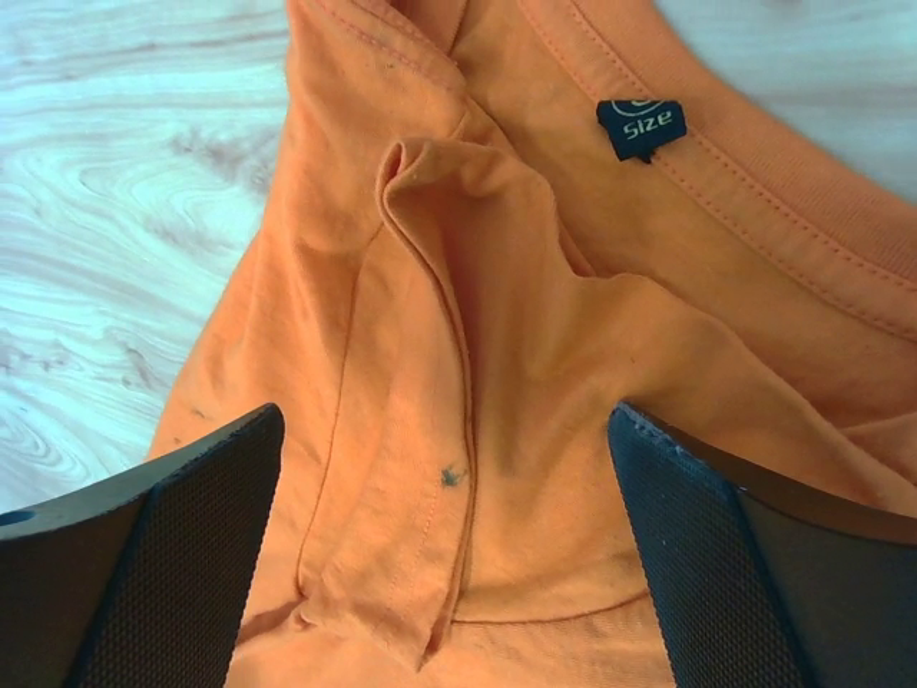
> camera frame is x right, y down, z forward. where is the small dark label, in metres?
0.042, -0.049, 0.126
